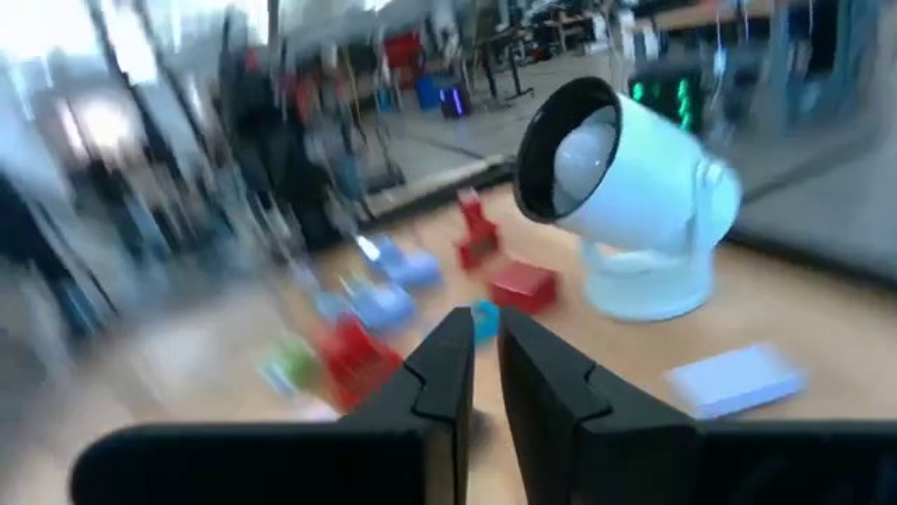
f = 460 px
Compute the distance from the fingertips to the lilac block seen at [735, 378].
[a] 24.2 cm [b] 48.5 cm
Answer: a
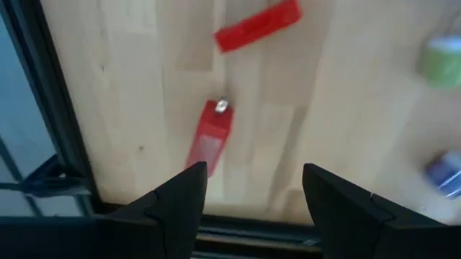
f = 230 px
Compute the distance from the fingertips to the red bar seen at [258, 25].
[a] 25.8 cm [b] 16.5 cm [c] 10.5 cm
Answer: c
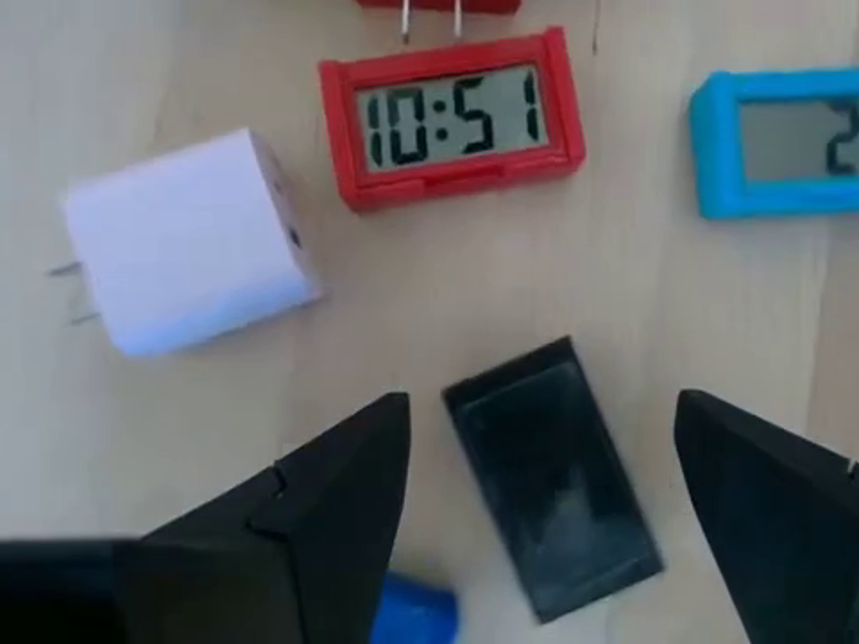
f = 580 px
Compute the distance from the fingertips to the flat black block seen at [553, 474].
[a] 1.9 cm [b] 3.8 cm
Answer: b
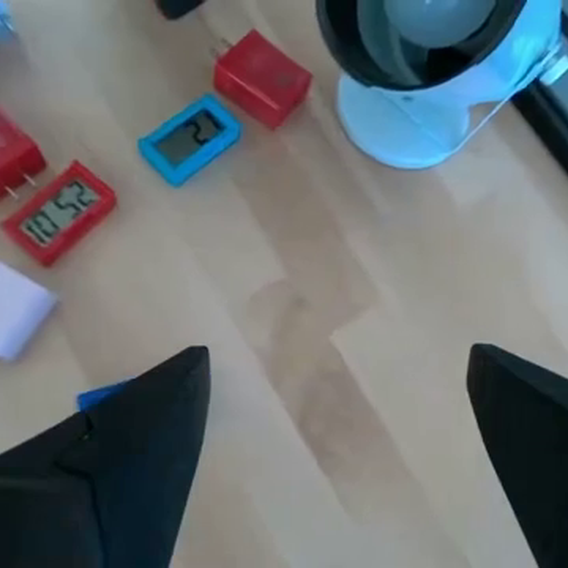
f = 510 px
Compute the distance from the fingertips to the clock digits seen at [63, 209].
[a] 2.6 cm [b] 12.4 cm [c] 5.7 cm [d] 26.7 cm
Answer: d
